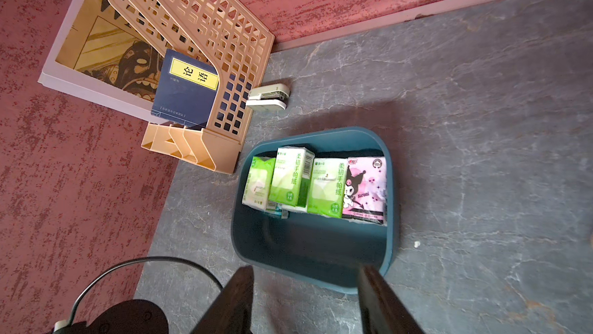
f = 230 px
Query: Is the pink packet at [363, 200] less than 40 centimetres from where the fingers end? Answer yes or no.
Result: yes
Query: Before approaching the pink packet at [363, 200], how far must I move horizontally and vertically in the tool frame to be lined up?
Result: right: 7.1 centimetres / down: 8.0 centimetres
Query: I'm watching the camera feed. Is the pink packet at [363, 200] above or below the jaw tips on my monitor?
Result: above
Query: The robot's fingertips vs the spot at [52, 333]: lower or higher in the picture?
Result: higher
